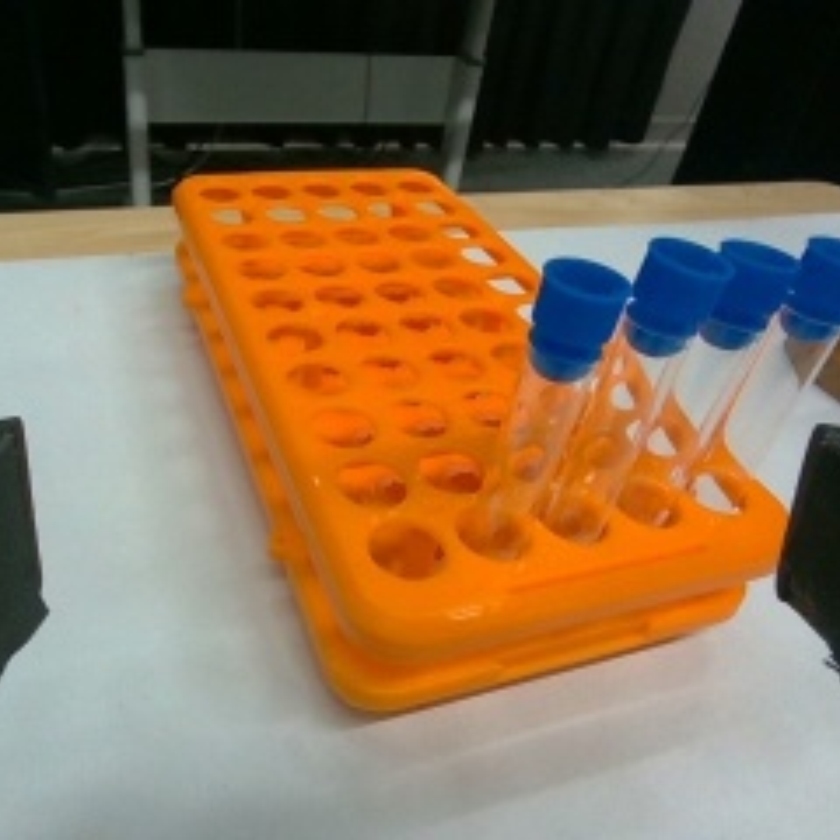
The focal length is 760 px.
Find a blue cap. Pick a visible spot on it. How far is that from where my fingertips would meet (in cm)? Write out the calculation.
Where the fingertips would meet: pixel (401, 472), depth ≈ 11.4 cm
Blue cap: pixel (586, 288), depth ≈ 14.2 cm
Ahead = object depth - fingertip depth = 14.2 - 11.4 = 2.8 cm
Right of the fingertips ≈ 3.7 cm
Down from the fingertips ≈ -3.2 cm
Straight-line distance = sqrt(ahead^2 + right^2 + down^2) = sqrt(2.8^2 + 3.7^2 + (-3.2)^2) = 5.6 cm
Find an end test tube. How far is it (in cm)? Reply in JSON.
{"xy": [838, 274], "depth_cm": 15.9}
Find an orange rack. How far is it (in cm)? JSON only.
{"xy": [358, 288], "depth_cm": 26.8}
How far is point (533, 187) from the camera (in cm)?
224.2
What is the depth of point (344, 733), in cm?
19.0
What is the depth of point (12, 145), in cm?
154.6
